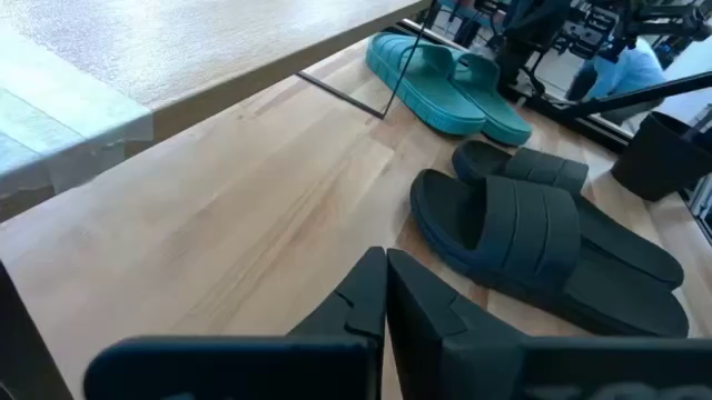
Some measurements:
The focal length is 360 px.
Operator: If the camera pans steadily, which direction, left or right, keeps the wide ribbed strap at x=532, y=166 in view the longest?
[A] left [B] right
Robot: [B]
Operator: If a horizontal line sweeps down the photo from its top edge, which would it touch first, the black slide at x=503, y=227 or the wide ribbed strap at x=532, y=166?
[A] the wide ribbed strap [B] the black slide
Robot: [A]
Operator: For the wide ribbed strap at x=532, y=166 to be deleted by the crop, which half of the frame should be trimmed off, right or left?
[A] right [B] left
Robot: [A]
